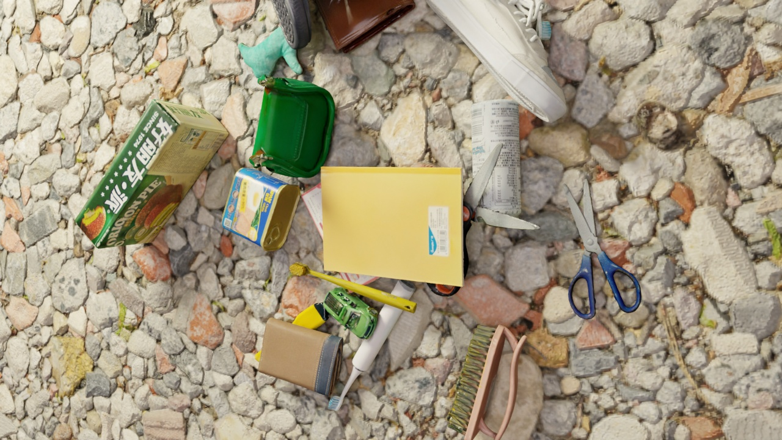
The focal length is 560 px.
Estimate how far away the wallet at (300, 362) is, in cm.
80.1
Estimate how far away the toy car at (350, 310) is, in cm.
77.1
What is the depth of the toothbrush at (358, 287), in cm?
75.8
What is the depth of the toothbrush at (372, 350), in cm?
77.7
